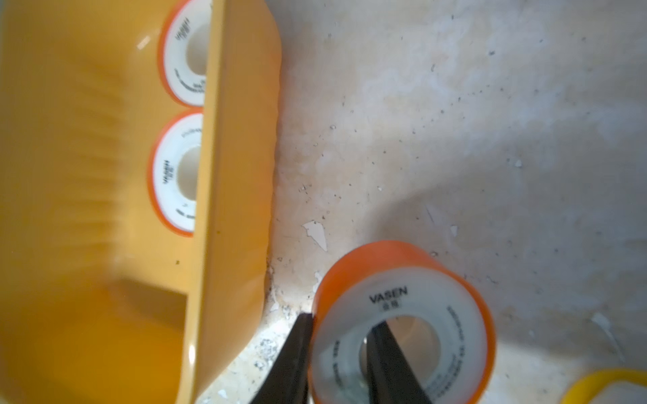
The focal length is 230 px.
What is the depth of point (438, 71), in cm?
12.5
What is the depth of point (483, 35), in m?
0.120
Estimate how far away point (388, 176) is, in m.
0.130
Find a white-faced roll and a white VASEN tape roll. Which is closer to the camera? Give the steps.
White-faced roll: pixel (183, 49), depth ≈ 14.0 cm
White VASEN tape roll: pixel (387, 281), depth ≈ 7.1 cm
Comparison: 7.1 < 14.0
Closer: white VASEN tape roll
